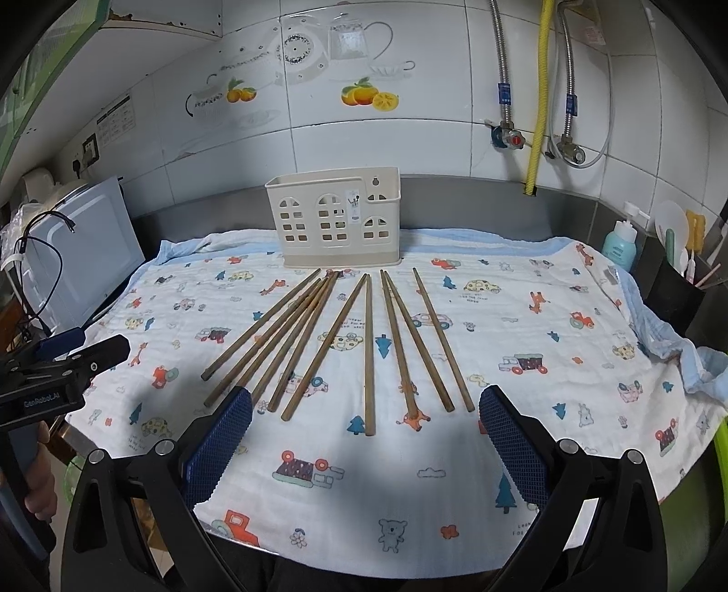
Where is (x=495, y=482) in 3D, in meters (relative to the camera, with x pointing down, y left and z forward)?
(0.137, -0.105, 0.174)

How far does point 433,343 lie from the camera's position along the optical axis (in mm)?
300

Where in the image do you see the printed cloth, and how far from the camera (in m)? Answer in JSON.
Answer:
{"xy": [546, 364], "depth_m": 0.257}

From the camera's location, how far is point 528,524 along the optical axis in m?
0.14

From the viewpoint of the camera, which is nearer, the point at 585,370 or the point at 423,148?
the point at 585,370

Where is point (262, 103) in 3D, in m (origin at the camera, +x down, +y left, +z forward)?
(-0.386, 0.188, 0.395)

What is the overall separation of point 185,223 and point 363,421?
23.30 inches

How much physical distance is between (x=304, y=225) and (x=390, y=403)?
0.28 m

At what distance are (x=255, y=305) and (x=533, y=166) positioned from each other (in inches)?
21.43

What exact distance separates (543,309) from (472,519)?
11.10 inches

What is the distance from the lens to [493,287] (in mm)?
367

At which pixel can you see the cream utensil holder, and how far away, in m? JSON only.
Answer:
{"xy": [334, 223], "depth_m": 0.391}

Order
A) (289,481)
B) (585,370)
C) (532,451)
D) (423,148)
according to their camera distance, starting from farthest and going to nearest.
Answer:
1. (423,148)
2. (585,370)
3. (289,481)
4. (532,451)

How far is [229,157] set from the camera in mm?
467

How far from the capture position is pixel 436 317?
0.33 meters

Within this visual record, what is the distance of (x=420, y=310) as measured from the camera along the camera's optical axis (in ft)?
1.13

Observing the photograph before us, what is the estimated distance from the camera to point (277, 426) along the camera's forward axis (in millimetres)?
232

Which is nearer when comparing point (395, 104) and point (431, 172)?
point (395, 104)

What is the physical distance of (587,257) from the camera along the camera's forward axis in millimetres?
377
